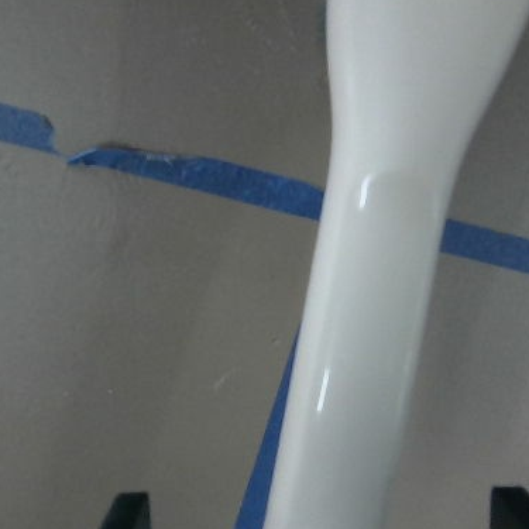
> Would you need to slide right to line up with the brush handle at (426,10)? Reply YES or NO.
YES
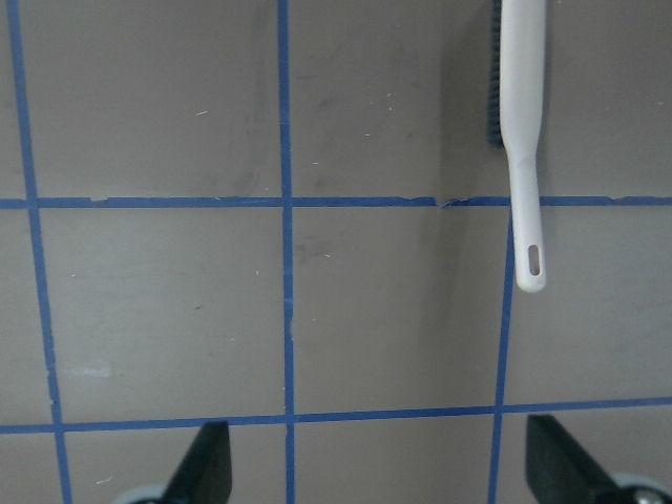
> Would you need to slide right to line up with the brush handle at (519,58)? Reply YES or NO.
YES
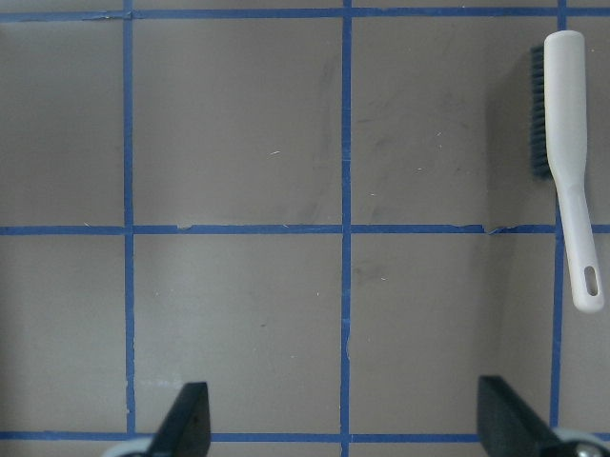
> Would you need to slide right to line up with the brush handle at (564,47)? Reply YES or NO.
YES
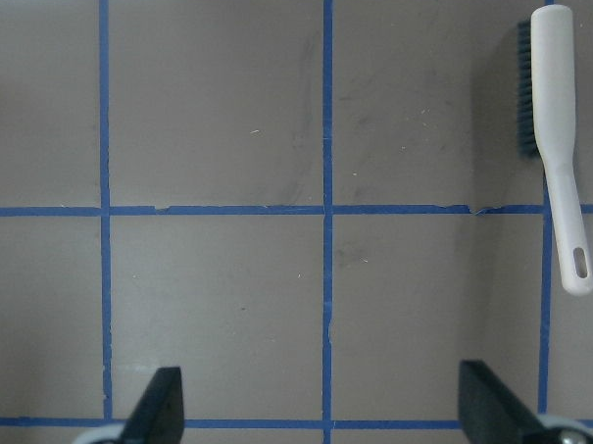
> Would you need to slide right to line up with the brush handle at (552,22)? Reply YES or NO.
YES
